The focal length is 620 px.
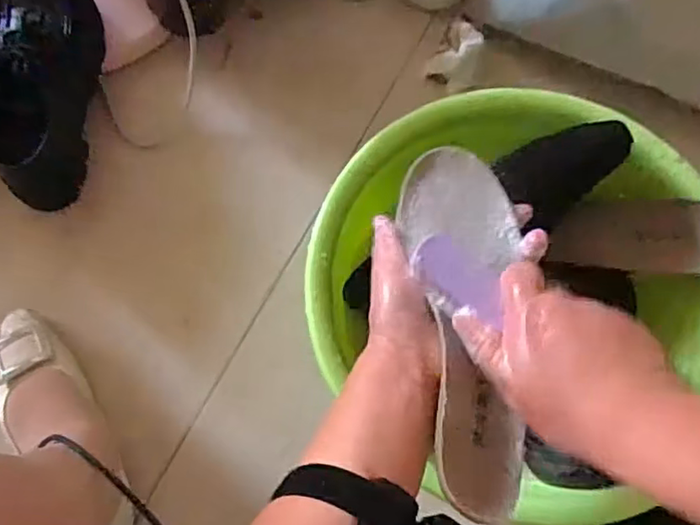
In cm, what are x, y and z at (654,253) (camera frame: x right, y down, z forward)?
(25.7, -0.8, 58.4)

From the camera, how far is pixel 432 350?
0.402 meters

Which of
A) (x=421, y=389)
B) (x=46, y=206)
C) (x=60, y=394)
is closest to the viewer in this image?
(x=421, y=389)

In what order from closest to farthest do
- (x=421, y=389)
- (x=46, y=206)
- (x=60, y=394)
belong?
(x=421, y=389) < (x=60, y=394) < (x=46, y=206)

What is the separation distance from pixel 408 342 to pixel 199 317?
31.1 centimetres

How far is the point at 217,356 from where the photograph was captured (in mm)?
641

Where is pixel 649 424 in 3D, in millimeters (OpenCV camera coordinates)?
(142, 79, 329)

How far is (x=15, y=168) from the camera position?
23.52 inches

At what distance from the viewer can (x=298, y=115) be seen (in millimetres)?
779

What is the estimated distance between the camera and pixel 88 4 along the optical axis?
0.654 metres

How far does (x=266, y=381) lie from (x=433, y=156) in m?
0.298

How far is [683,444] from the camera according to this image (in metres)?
0.318

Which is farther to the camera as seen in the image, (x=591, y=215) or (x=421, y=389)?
(x=591, y=215)

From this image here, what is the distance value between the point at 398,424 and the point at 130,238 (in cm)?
41.0

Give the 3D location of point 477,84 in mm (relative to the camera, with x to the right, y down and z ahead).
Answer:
(144, -207, 759)

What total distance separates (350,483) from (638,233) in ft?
1.228

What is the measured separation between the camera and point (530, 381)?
14.21 inches

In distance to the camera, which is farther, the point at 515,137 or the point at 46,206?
the point at 46,206

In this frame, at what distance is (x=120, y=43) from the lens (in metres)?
0.682

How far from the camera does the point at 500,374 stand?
14.79 inches

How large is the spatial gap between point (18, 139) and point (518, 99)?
47.6 centimetres

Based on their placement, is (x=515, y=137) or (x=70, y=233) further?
(x=70, y=233)

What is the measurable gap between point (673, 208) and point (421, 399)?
324 millimetres
